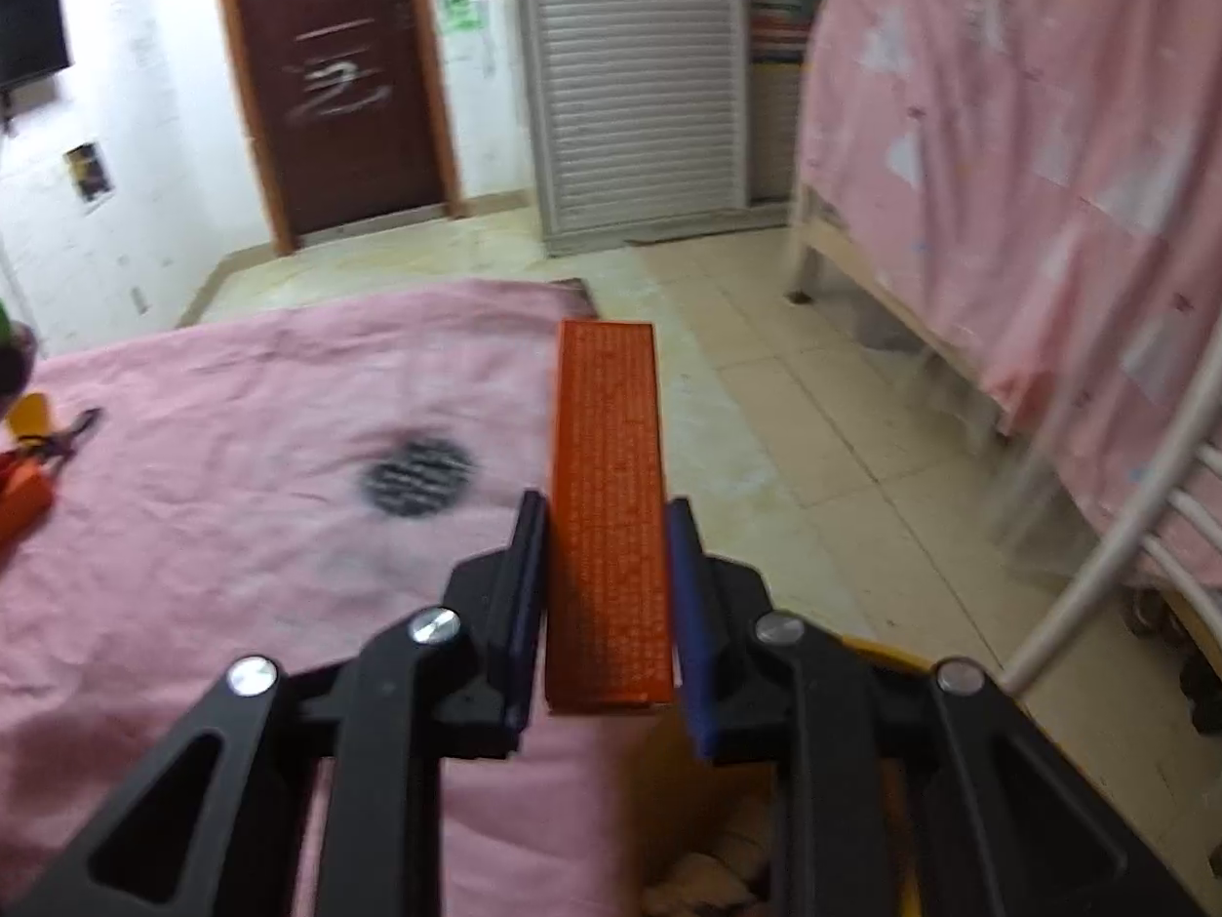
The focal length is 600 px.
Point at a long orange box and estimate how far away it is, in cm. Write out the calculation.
Location: (607, 509)
Opposite edges: (549, 516), (664, 516)
Size in pixels = 664 - 549 = 115 px
True size ≈ 2.2 cm
Distance from the camera = focal length × true size / size in pixels = 600 × 2.2 / 115 = 11.5 cm
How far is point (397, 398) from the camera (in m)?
0.29
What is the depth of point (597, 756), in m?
0.15
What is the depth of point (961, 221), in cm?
107.3
